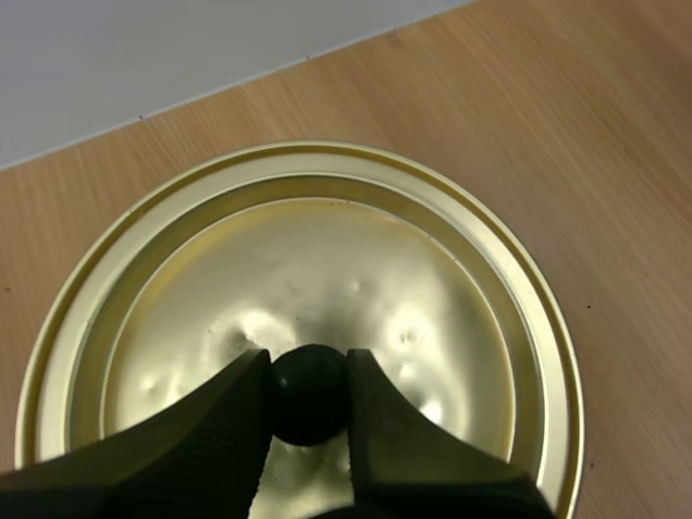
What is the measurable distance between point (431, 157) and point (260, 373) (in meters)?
0.243

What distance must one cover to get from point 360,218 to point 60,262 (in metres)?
0.237

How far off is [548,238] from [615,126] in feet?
0.387

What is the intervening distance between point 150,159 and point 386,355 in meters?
0.252

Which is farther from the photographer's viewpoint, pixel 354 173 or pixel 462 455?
pixel 354 173

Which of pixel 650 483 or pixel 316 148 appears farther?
pixel 650 483

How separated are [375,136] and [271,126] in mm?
80

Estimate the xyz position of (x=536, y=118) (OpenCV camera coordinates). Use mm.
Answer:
(149, -111, 326)

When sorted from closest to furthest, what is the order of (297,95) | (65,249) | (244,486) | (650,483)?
(244,486) < (650,483) < (65,249) < (297,95)

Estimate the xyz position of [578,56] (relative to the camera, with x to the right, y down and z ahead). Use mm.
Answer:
(195, -171, 348)

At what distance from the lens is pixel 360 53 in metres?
0.347

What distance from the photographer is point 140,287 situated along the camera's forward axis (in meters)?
0.148

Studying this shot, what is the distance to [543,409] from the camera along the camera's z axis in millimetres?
131

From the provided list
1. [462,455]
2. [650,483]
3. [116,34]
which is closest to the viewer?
[462,455]

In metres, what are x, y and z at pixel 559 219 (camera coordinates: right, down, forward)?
(0.152, -0.029, 0.296)

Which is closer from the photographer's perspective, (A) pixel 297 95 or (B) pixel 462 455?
(B) pixel 462 455

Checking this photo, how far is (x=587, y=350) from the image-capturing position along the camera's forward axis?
26.5 cm

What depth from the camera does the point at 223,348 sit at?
148 millimetres

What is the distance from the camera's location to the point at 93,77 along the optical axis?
27.7 cm

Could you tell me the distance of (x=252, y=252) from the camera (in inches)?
6.03

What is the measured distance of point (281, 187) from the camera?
0.502 ft

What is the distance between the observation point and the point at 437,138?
0.319 meters

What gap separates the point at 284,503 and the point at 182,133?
10.83 inches
